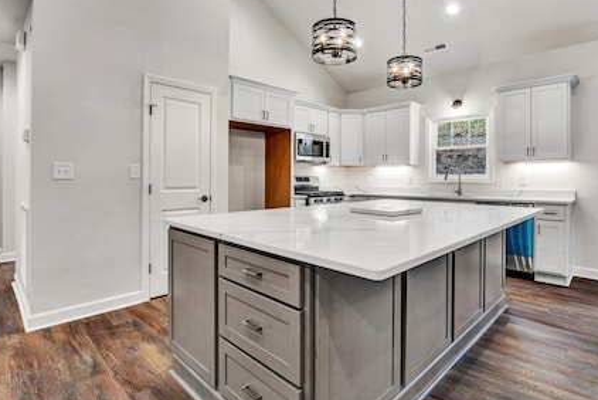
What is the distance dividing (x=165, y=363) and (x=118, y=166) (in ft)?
5.60

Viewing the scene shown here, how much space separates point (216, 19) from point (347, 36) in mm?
2223

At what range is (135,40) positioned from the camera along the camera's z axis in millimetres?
3143

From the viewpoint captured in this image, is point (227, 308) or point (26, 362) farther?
point (26, 362)

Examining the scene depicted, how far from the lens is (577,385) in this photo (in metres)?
1.96

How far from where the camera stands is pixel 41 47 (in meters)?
2.72

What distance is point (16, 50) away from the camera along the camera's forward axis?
4169 millimetres

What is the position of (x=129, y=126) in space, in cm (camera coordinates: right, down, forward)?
(-147, -66, 318)

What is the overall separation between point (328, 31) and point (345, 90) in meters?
4.46

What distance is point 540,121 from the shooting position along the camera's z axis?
3.92 meters

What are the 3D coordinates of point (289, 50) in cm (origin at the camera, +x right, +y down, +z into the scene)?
(-13, -233, 537)

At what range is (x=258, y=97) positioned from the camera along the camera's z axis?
14.0ft

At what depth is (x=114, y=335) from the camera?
269 centimetres

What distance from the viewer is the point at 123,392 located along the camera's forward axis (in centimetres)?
202

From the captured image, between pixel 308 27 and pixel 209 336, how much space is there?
4647 millimetres

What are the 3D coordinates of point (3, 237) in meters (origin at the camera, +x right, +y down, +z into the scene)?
(-3.75, 0.45, 4.84)

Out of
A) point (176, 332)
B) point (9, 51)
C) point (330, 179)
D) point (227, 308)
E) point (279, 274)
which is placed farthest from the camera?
point (330, 179)

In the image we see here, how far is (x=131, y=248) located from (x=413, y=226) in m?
2.52

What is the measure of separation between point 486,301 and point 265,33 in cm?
440

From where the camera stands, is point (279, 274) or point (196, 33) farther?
point (196, 33)

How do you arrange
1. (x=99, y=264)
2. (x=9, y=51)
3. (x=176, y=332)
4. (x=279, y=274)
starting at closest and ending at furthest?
(x=279, y=274)
(x=176, y=332)
(x=99, y=264)
(x=9, y=51)

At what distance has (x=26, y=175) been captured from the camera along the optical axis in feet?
10.0

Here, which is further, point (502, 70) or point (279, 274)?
point (502, 70)
